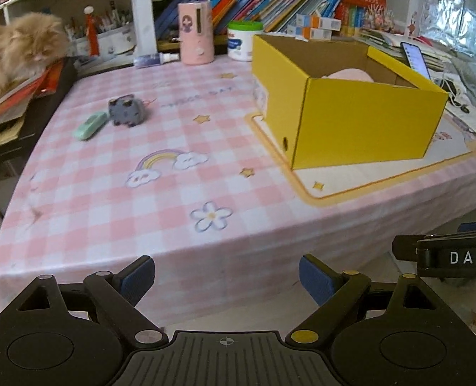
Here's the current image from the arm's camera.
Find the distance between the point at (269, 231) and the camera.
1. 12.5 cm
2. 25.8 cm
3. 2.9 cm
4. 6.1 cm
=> 2. 25.8 cm
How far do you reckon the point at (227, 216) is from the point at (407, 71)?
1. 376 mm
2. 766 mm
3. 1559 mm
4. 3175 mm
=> 1. 376 mm
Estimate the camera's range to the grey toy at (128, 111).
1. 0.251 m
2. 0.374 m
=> 2. 0.374 m
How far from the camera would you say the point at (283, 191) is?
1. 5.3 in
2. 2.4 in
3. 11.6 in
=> 3. 11.6 in
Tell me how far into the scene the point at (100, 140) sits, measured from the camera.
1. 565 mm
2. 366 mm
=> 2. 366 mm
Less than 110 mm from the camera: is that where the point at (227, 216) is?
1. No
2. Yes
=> 1. No
